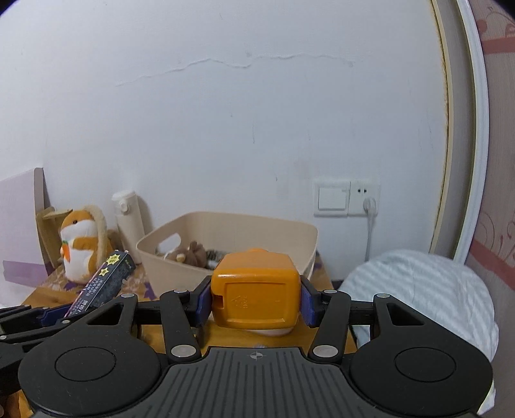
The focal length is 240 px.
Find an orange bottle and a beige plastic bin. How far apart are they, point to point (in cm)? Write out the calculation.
Orange bottle: pixel (254, 285), depth ≈ 11.4 cm
Beige plastic bin: pixel (229, 232), depth ≈ 52.1 cm
Offset across the image ≈ 5.6 cm
Depth offset = 52.1 − 11.4 = 40.7 cm
Distance = √(offset across the image² + depth offset²) = √(5.6² + 40.7²) = 41.1 cm
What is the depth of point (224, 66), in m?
0.435
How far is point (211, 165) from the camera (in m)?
0.524
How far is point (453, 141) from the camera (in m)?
0.453
